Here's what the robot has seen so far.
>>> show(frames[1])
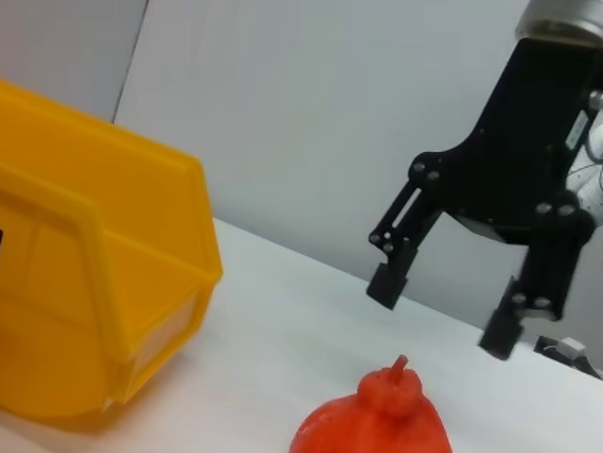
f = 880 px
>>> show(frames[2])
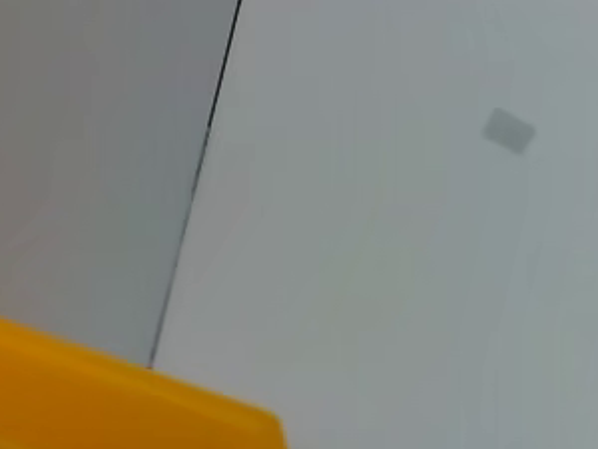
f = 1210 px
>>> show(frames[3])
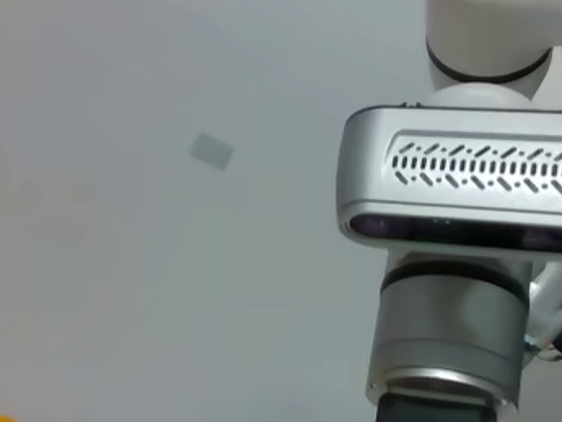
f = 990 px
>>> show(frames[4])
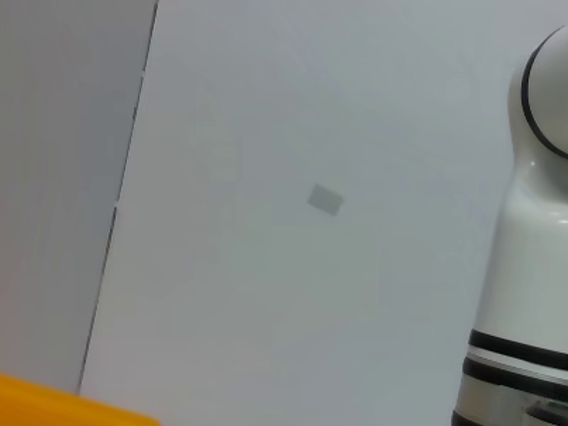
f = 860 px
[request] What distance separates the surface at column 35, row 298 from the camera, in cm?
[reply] 72.3 centimeters
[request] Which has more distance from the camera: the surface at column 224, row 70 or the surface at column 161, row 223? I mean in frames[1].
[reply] the surface at column 224, row 70
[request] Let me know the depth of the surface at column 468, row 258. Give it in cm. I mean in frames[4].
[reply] 78.7 centimeters
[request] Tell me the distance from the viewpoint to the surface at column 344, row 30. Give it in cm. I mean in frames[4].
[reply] 80.0 centimeters
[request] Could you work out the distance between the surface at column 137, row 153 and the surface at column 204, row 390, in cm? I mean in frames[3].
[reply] 19.7 centimeters
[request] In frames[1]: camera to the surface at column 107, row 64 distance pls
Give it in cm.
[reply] 78.9 centimeters
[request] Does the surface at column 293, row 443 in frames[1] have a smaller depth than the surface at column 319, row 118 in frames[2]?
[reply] yes
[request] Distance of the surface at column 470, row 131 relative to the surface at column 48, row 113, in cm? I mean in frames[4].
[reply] 36.9 centimeters
